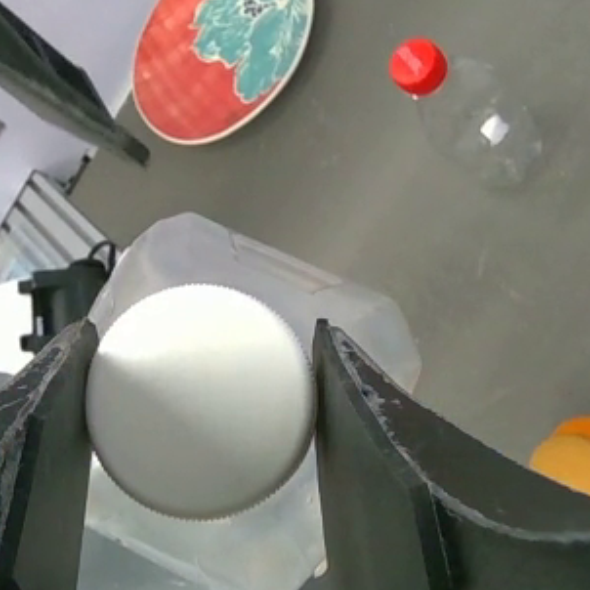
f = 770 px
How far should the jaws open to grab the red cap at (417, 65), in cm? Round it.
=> 3 cm
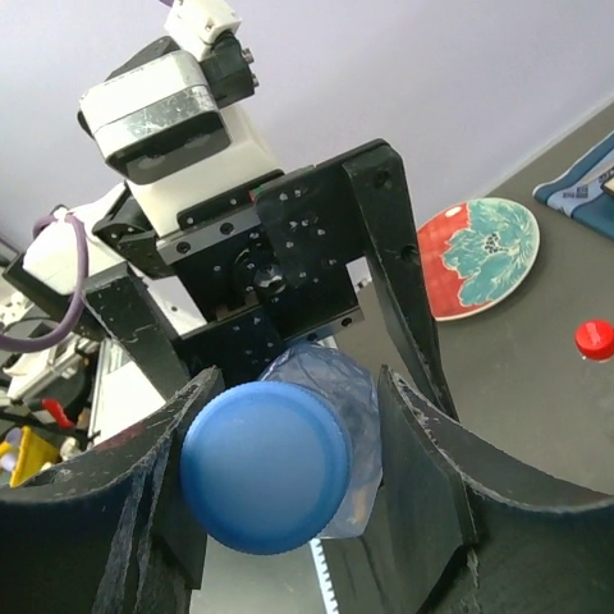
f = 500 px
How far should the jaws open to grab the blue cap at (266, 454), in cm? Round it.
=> 3 cm
